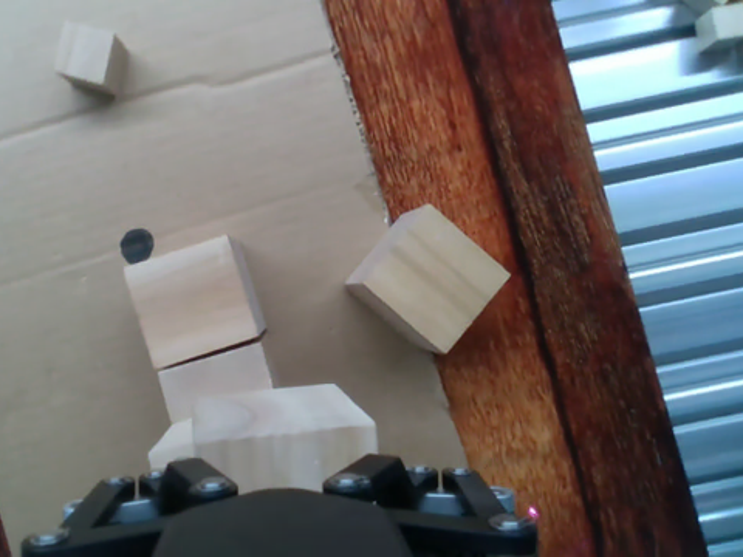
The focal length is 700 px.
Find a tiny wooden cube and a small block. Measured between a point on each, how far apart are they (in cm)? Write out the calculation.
Tiny wooden cube: at (90, 64), depth ≈ 40.7 cm
Small block: at (192, 294), depth ≈ 37.9 cm
Difference across the image ≈ 14.7 cm
Depth difference = 40.7 - 37.9 = 2.8 cm
Straight-line distance = √(difference across the image² + depth difference²) = √(14.7² + 2.8²) = 15.0 cm
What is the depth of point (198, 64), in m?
0.437
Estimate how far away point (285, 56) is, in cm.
43.7
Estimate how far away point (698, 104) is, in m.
0.438
